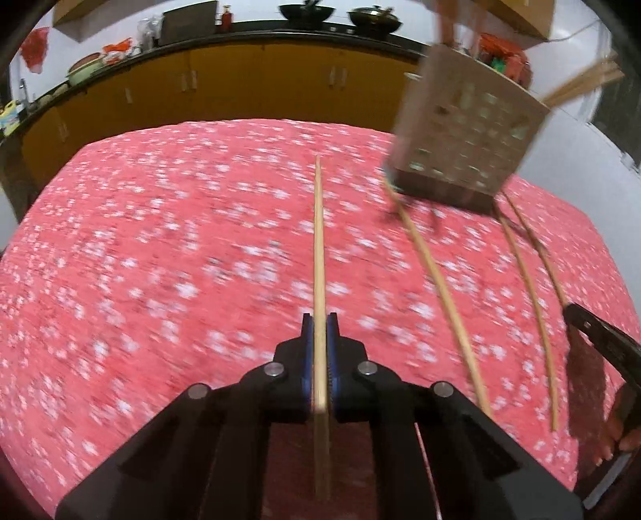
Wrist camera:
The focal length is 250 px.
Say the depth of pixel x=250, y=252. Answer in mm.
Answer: 151
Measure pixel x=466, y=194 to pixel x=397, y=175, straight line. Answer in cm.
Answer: 7.6
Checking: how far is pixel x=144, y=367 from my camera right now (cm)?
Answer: 9.7
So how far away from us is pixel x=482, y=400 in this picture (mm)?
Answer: 104
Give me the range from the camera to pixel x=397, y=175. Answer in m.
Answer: 0.202
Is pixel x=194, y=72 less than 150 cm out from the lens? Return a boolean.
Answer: true
